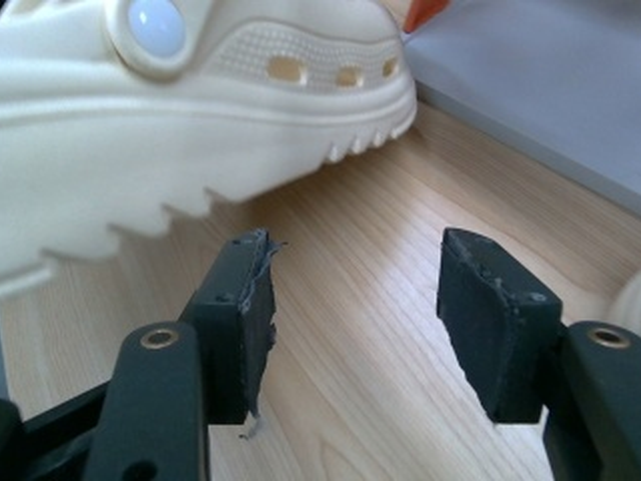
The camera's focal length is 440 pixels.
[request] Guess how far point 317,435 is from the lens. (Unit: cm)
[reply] Approx. 18.1 centimetres
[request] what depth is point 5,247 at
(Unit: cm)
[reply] Approx. 12.5 centimetres
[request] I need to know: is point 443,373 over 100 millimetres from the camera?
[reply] Yes
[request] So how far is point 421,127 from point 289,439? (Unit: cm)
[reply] Approx. 18.5 centimetres
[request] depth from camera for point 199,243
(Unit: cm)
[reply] Approx. 25.4 centimetres
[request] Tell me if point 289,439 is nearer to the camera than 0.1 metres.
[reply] No
